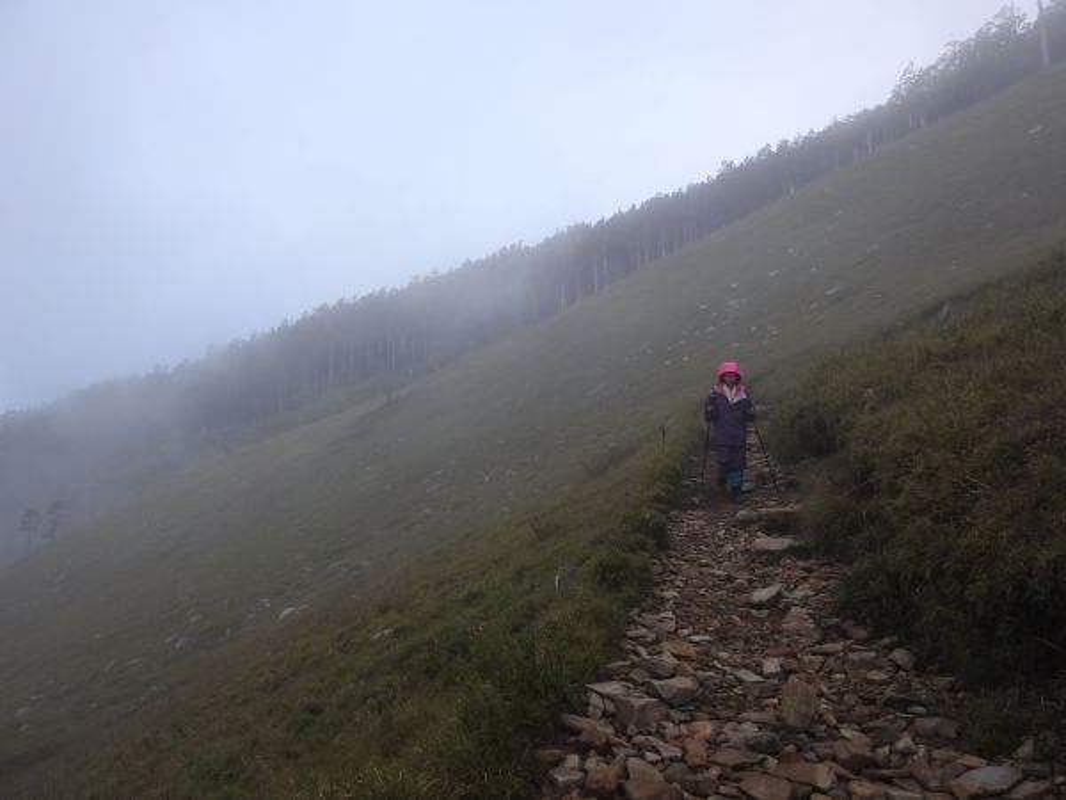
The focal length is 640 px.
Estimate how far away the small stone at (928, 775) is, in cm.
470.7
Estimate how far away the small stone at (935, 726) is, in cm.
521.9
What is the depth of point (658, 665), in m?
6.604
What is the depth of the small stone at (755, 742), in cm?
527.7
